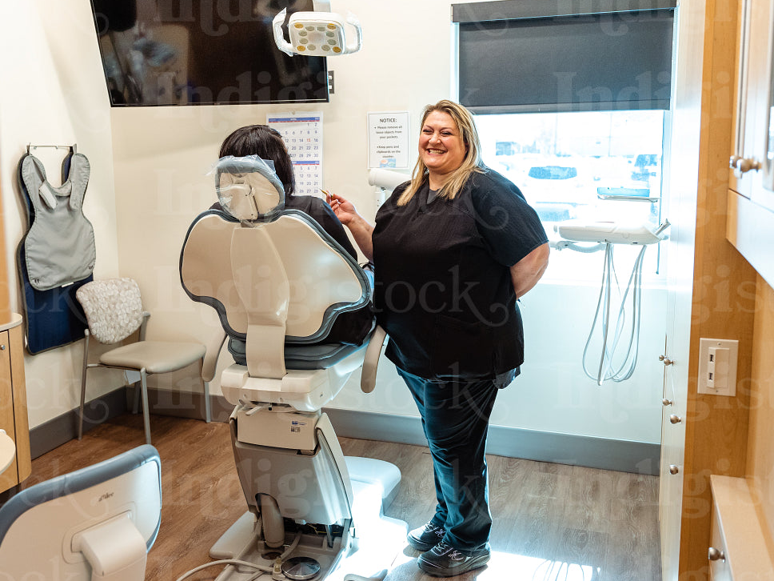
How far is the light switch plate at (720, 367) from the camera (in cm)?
157.5
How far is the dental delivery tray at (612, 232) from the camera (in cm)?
297.5
